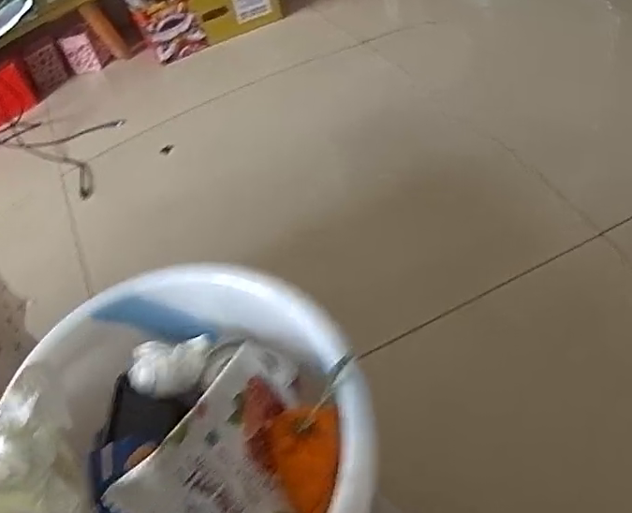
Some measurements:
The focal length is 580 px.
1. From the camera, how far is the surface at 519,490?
465 millimeters
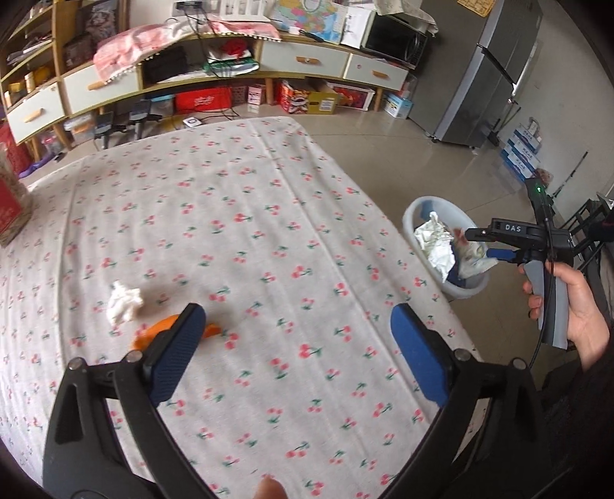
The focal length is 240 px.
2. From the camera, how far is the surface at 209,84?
888 millimeters
